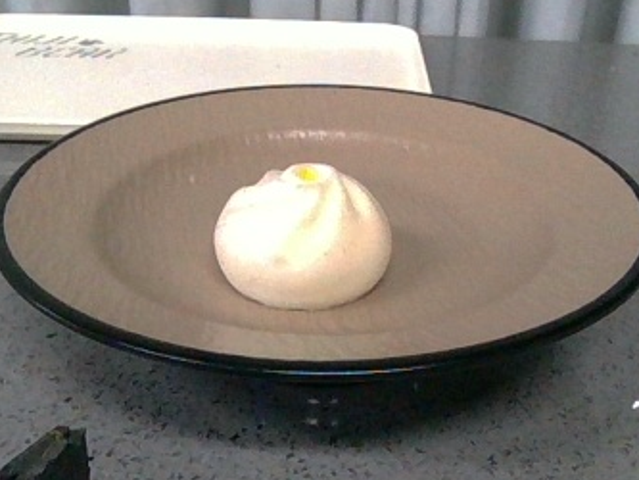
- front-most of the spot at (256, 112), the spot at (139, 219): The spot at (139, 219)
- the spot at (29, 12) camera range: 28.5 inches
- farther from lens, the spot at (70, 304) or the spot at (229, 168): The spot at (229, 168)
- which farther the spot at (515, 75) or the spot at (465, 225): The spot at (515, 75)
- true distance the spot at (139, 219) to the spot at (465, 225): 4.9 inches
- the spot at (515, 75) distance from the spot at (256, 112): 12.1 inches
